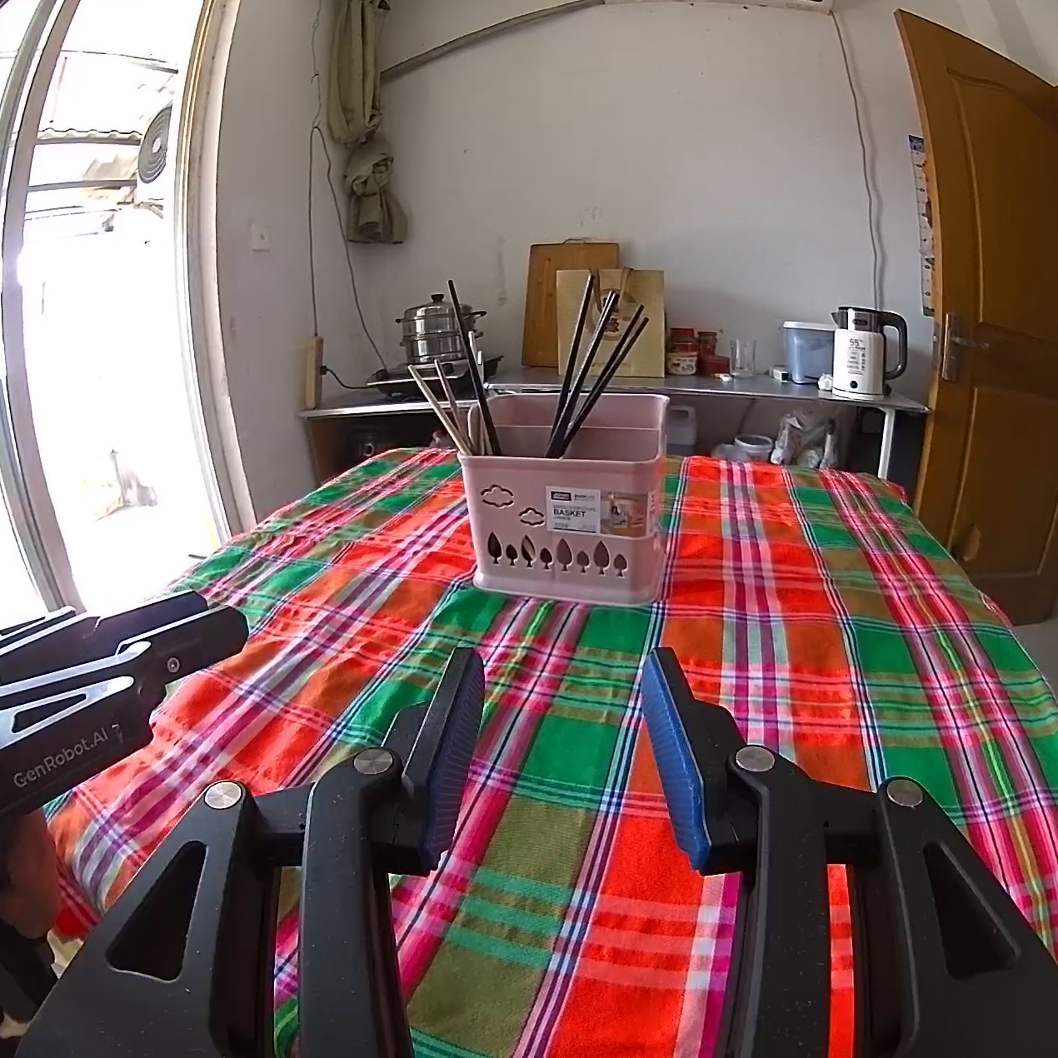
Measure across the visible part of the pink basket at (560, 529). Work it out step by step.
True span: about 14.4 cm
Opposite edges: (467, 496), (662, 499)
Span in the image = sqrt((662 - 467)^2 + (499 - 496)^2) = 195 px
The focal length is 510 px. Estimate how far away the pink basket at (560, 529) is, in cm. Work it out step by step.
Distance = focal length * true span / span in the image = 510 * 14.4 / 195 = 37.7 cm
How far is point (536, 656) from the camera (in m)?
0.324
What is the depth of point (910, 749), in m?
0.215
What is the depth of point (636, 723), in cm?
26.6
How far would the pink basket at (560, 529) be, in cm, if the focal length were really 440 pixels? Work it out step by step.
Distance = focal length * true span / span in the image = 440 * 14.4 / 195 = 32.5 cm
